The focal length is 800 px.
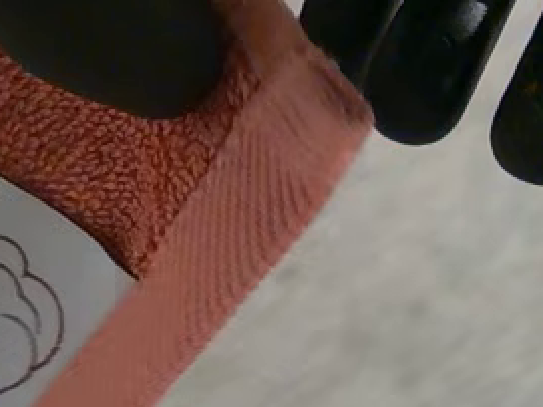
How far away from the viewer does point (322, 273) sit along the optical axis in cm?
61.1

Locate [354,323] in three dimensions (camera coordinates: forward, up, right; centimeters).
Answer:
(60.7, -9.1, 6.4)

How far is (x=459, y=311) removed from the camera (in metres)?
0.623

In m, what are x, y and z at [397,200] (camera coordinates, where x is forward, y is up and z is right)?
(0.634, 0.003, 0.101)

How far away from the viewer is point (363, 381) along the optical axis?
1.964ft

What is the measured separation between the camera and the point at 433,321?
618mm

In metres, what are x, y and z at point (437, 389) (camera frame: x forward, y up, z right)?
(0.607, -0.141, 0.127)

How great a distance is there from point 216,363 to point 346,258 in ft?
0.417

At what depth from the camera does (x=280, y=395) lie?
0.586 metres

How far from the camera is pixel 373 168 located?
0.637 m

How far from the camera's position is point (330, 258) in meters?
0.615

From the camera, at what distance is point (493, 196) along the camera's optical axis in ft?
2.129

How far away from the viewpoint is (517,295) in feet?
2.079
